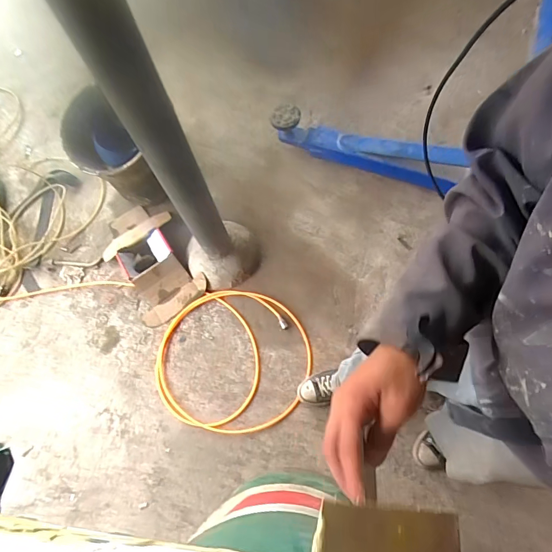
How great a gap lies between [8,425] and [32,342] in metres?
0.321

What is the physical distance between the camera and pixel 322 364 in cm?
147.4

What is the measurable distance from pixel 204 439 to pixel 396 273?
3.215 feet

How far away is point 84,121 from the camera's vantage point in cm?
136.8

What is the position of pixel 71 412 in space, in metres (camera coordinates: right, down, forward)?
(-0.800, 0.533, 1.485)

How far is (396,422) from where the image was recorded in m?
0.326

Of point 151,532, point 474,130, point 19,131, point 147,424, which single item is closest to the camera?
point 474,130

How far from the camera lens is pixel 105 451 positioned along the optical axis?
4.669 feet

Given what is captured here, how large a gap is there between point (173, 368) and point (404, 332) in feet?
4.350

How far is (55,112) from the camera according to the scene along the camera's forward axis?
225.2 cm

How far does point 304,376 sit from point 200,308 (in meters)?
0.537

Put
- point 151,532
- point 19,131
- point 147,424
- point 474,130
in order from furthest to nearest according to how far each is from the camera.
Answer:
point 19,131, point 147,424, point 151,532, point 474,130

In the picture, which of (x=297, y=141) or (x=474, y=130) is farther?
(x=297, y=141)

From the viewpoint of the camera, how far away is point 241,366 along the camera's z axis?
1495 millimetres

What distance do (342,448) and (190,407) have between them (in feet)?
4.086

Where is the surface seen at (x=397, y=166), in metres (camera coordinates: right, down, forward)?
(0.557, -0.502, 1.739)

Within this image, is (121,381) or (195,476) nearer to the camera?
(195,476)

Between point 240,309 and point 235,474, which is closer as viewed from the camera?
point 235,474

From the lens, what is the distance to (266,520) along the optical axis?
66.7cm

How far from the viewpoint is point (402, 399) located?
327 mm

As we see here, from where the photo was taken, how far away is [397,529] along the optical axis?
0.913ft

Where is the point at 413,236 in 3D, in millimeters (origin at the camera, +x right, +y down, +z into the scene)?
(611, -174, 1686)

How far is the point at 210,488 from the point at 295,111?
6.200 ft
